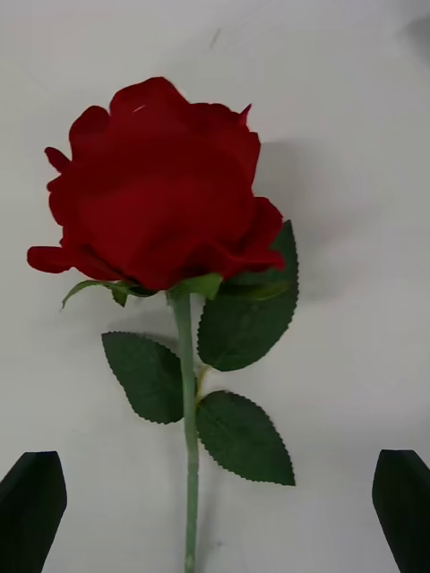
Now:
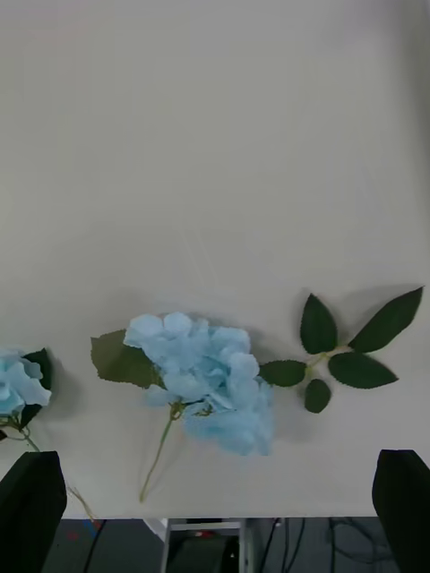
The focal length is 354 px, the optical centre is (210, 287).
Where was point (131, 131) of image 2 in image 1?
[313, 453]
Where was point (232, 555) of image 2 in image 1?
out of view
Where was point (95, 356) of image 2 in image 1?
out of view
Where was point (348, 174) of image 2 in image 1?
out of view
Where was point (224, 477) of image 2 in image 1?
out of view
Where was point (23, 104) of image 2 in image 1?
[102, 381]
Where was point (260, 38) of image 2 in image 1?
out of view
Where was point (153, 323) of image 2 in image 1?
out of view
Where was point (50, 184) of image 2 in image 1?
[131, 513]
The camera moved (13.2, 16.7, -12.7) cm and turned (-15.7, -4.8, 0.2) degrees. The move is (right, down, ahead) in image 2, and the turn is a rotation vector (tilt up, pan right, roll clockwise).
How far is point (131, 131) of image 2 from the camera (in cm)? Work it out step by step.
Match in image 1: (313, 453)
Lens distortion: small
Corrected for the turn = (313, 453) rotated by (15.7, 4.8, -0.2) degrees = (336, 348)
Shift in y = 348 - 131 = 217 px
Pixels from centre = 348 - 287 = 61 px
Depth = (focal length × move down - pixels from centre × move ahead) / shift = (354 × 16.7 - 61 × (-12.7)) / 217 = (5911.8 - (-774.7)) / 217 = 6686.5 / 217 = 30.8 cm
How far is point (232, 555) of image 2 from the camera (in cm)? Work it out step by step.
Match in image 1: out of view, so can't triangulate
Depth ≈ 63.8 cm
